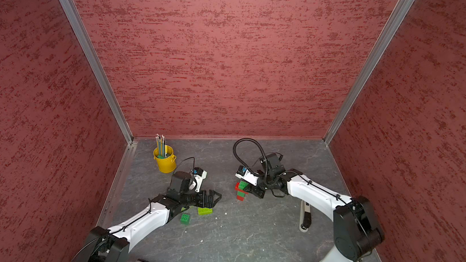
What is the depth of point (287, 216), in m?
0.935
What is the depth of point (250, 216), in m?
0.934
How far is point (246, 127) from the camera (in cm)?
119.7
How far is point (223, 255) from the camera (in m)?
0.826
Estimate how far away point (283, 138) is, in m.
1.271
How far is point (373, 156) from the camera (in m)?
0.900
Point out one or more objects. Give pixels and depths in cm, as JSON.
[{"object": "pencils in cup", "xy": [161, 145], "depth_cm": 100.8}]
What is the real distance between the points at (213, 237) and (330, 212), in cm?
50.7
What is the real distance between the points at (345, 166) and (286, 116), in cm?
41.3
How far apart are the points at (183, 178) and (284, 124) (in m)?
0.740
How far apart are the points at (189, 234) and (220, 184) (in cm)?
28.5
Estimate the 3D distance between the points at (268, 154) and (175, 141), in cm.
54.2
